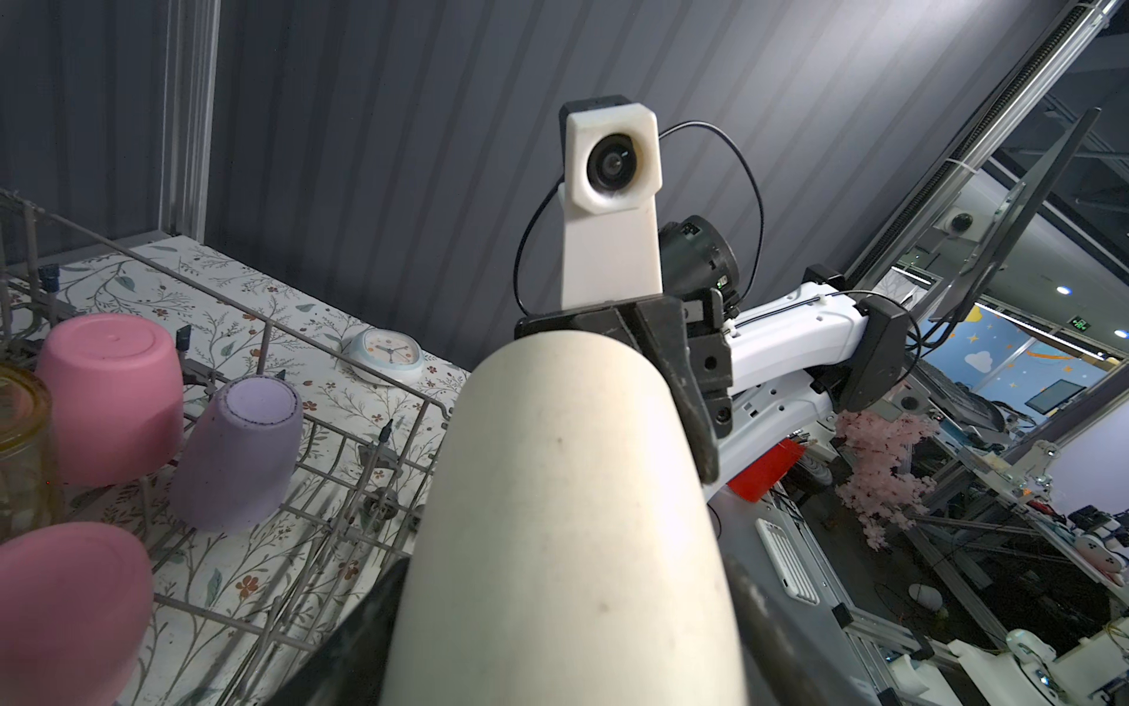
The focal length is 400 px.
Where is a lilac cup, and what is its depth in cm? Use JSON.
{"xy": [244, 453], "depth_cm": 28.3}
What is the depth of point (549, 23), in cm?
52.3
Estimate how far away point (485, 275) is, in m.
0.68
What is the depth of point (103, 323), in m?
0.28
